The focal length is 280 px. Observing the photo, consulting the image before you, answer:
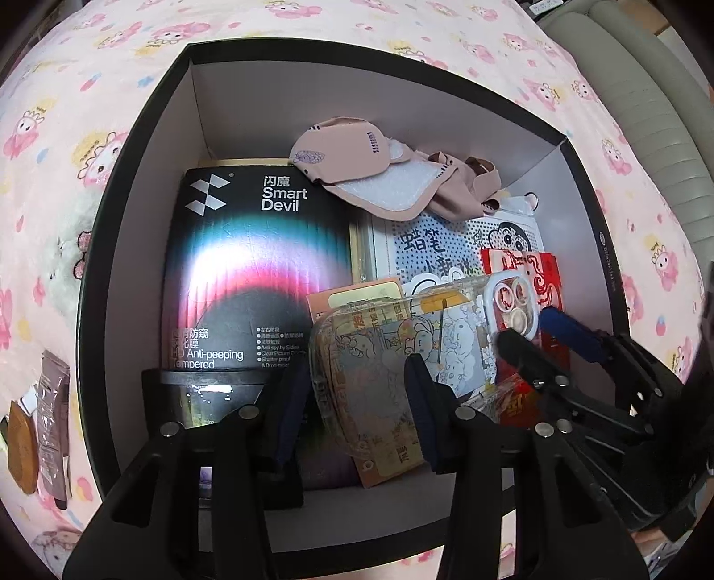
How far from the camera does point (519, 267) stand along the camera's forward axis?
0.605ft

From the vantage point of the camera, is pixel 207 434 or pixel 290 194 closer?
pixel 207 434

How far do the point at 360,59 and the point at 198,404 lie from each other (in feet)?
0.669

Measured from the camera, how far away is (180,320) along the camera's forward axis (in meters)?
0.119

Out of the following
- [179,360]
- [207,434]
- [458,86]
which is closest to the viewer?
[207,434]

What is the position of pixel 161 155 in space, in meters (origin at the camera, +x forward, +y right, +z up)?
(0.097, -0.095, 0.067)

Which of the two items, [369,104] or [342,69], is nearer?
[342,69]

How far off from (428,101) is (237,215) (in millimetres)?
145

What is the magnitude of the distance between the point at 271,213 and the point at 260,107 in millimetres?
81

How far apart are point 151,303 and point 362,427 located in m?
0.119

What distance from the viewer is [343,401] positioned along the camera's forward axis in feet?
0.406

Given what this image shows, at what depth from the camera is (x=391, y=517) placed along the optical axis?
0.288 ft

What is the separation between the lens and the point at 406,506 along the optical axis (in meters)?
0.096

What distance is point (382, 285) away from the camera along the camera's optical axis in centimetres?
15.1

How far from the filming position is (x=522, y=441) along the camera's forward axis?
0.209 ft

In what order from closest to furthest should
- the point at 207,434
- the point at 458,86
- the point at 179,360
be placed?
the point at 207,434
the point at 179,360
the point at 458,86

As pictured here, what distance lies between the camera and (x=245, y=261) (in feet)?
0.439

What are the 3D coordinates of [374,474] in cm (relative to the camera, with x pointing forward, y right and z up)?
(12.2, 1.0, -9.6)

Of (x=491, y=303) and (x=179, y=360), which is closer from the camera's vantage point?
(x=179, y=360)

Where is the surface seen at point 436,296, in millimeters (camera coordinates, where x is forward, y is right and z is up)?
(154, 47, -2)

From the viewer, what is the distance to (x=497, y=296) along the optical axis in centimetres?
15.2

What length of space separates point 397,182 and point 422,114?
0.226 feet

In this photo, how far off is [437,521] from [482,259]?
0.163 metres
